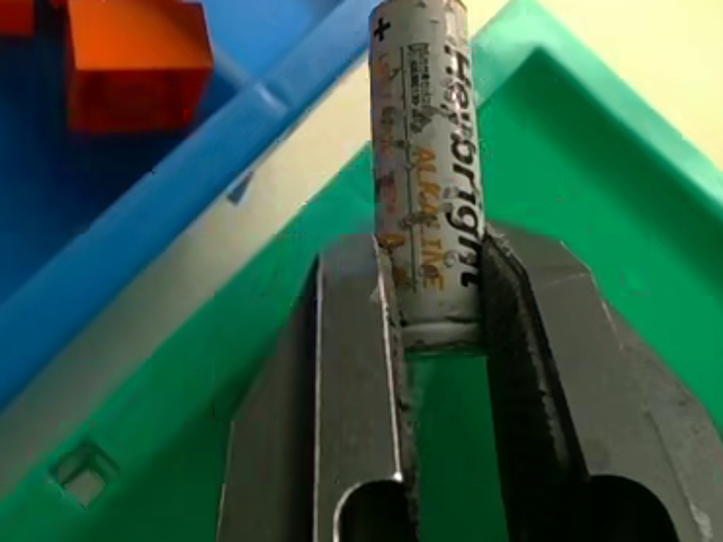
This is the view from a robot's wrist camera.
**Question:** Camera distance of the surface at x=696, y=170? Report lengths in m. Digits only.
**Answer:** 0.158

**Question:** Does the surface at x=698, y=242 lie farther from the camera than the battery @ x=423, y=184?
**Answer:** Yes

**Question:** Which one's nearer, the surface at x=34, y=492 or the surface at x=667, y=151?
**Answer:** surface at x=34, y=492

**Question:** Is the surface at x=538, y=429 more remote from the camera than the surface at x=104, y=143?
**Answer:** No

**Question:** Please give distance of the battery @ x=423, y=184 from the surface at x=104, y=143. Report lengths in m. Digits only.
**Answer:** 0.118

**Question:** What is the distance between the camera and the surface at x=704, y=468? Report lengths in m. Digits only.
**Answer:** 0.061

